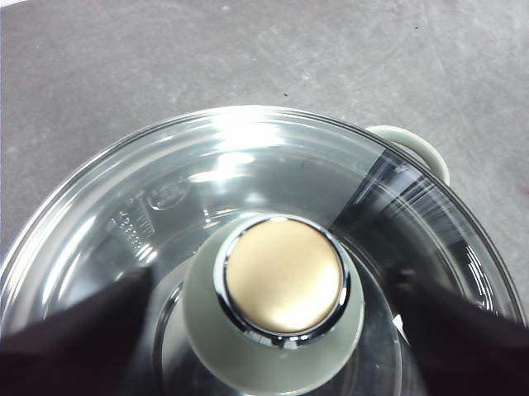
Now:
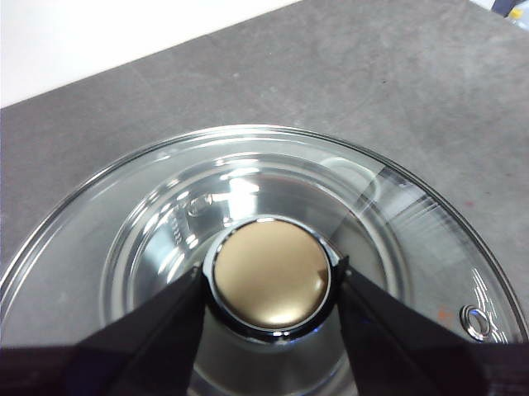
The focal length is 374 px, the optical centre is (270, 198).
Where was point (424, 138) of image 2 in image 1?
[469, 103]
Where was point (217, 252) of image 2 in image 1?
moved
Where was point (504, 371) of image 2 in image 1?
on the gripper
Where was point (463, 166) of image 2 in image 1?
[518, 142]
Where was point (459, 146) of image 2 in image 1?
[512, 116]
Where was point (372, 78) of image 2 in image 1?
[401, 22]
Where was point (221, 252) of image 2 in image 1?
moved
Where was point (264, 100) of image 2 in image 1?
[262, 43]
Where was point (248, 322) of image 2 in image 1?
moved
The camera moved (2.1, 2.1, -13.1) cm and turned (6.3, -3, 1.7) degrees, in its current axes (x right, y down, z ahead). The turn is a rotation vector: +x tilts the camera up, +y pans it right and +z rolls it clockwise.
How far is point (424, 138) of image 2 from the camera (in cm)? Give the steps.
In image 1: (469, 103)
Lens distortion: small
Without the rotation = (469, 103) rotated by (-6.3, 3, -1.7) degrees = (488, 138)
Shift in x = 488 − 424 = 64 px
Pixels from centre = 488 − 270 = 218 px
Depth = (focal length × move right − pixels from centre × move ahead) ÷ shift = (374 × 2.1 − 218 × (-13.1)) ÷ 64 = (785.4 − (-2855.8)) ÷ 64 = 3641.2 ÷ 64 = 56.9 cm
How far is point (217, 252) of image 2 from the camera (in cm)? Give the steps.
In image 1: it moved, so can't triangulate
Depth ≈ 12.2 cm
